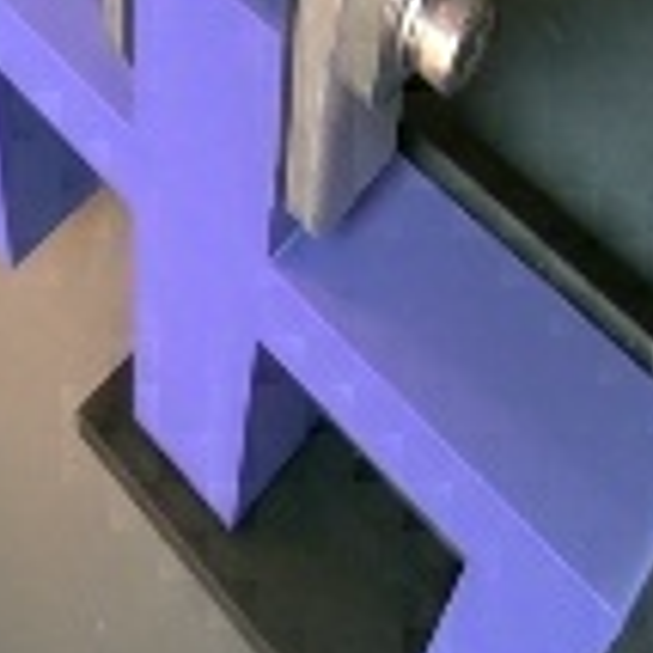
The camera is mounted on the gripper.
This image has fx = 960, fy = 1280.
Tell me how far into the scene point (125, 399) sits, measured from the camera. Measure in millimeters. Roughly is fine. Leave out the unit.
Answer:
215
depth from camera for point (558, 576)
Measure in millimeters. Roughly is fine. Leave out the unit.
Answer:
133
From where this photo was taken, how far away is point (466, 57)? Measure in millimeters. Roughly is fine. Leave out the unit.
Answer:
115
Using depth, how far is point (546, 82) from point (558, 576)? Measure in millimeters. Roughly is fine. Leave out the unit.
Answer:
97
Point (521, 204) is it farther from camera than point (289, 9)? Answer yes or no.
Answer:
yes
